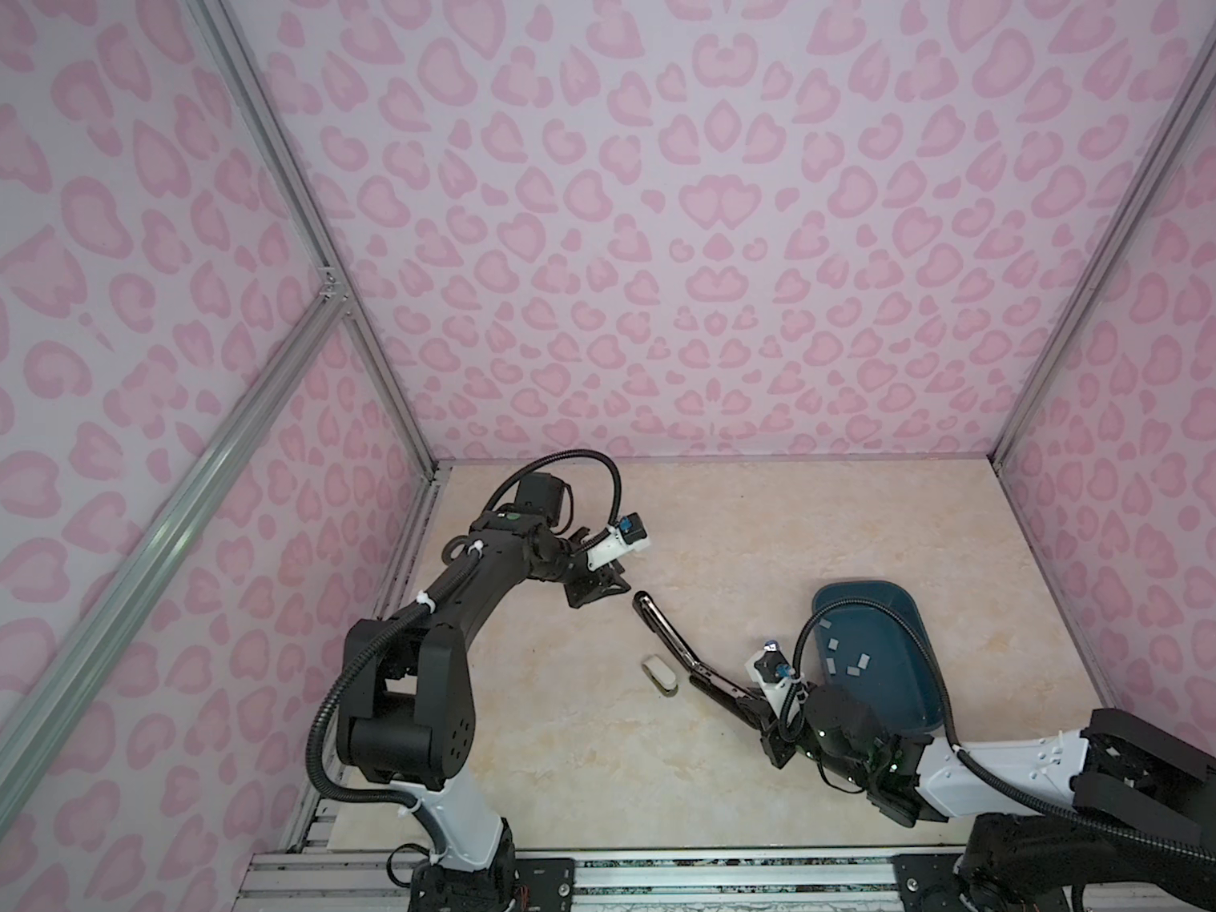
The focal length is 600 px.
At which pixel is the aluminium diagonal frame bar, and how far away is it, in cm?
(288, 359), 81.5 cm
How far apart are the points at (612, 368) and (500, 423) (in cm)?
27.1
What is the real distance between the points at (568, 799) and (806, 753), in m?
0.338
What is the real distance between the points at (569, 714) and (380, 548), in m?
0.507
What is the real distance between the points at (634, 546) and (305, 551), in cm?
51.0
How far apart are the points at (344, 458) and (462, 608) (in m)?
0.621
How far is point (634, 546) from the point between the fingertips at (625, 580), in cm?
11.1
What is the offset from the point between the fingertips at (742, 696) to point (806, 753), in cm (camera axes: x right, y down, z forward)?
6.6, 3.4, -11.5
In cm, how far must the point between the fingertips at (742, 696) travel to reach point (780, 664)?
14.5
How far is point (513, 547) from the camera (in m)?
0.641
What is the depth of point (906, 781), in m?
0.617
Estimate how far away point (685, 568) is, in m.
1.071
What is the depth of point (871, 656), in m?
0.945
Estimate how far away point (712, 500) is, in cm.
117.5
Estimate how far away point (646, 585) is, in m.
1.046
